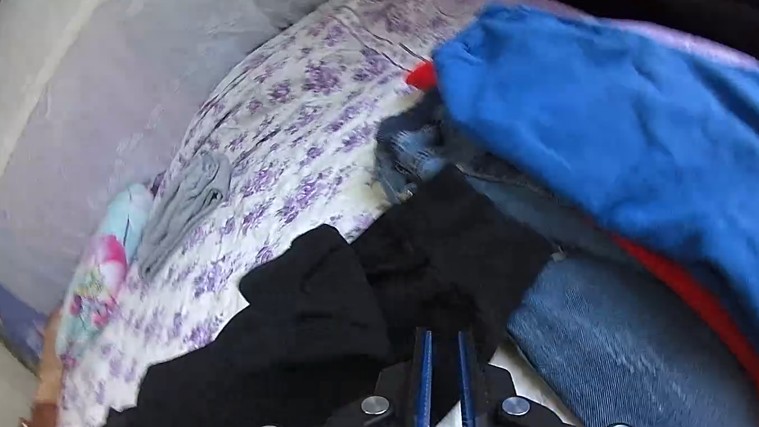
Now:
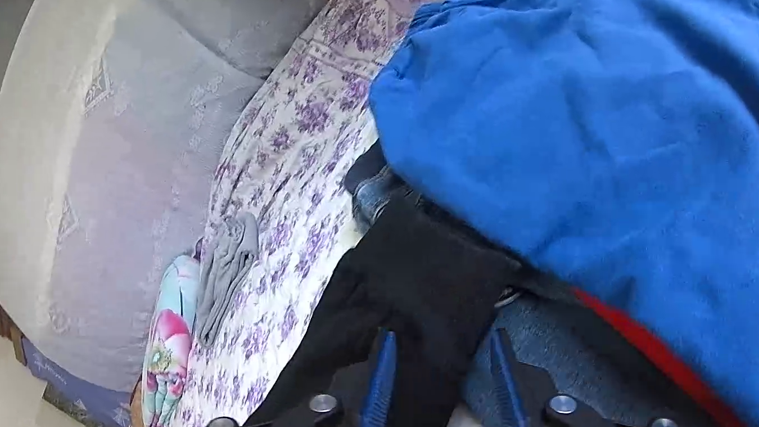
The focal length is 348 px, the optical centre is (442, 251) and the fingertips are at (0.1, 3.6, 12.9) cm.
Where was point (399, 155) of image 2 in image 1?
[470, 112]
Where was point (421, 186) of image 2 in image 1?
[491, 141]
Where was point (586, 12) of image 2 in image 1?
[647, 55]
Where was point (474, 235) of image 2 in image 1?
[539, 190]
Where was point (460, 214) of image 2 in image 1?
[533, 168]
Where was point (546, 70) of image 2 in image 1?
[611, 84]
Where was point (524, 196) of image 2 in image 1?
[595, 167]
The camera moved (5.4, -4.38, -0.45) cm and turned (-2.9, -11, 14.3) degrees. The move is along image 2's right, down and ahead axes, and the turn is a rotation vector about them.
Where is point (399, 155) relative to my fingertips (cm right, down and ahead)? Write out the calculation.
Match in image 1: (470, 112)
Lens distortion: small
Without the rotation = (470, 112) rotated by (2.9, 11, -14.3) degrees = (500, 76)
Parallax in x = 500 − 399 = 101 px
Pixels from centre = 500 − 442 = 58 px
Depth = (focal length × move right − pixels from centre × move ahead) ÷ parallax = (348 × 5.4 − 58 × (-0.45)) ÷ 101 = (1879.2 − (-26.1)) ÷ 101 = 1905.3 ÷ 101 = 18.9 cm
Right of the camera ≈ -2.4 cm
Down from the camera ≈ -5.4 cm
From the fingertips = (right, down, depth) − fingertips = (-2.4, -5.4, 18.9) − (0.1, 3.6, 12.9) = (-2.5, -9.0, 6.0) cm
Is that point where the fingertips would close? no
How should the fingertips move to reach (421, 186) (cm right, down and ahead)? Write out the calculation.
Match in image 1: (491, 141)
Lens distortion: small
Without the rotation = (491, 141) rotated by (2.9, 11, -14.3) degrees = (529, 99)
Parallax in x = 529 − 421 = 108 px
Pixels from centre = 529 − 442 = 87 px
Depth = (focal length × move right − pixels from centre × move ahead) ÷ parallax = (348 × 5.4 − 87 × (-0.45)) ÷ 108 = (1879.2 − (-39.15)) ÷ 108 = 1918.35 ÷ 108 = 17.8 cm
Right of the camera = (x − centre x) × depth ÷ focal length = (421 − 442) × 17.8 ÷ 348 = -1.1 cm
Down from the camera = (y − centre y) × depth ÷ focal length = (186 − 251) × 17.8 ÷ 348 = -3.3 cm
From the fingertips = (right, down, depth) − fingertips = (-1.1, -3.3, 17.8) − (0.1, 3.6, 12.9) = (-1.2, -6.9, 4.9) cm
Is that point where the fingertips would close? no
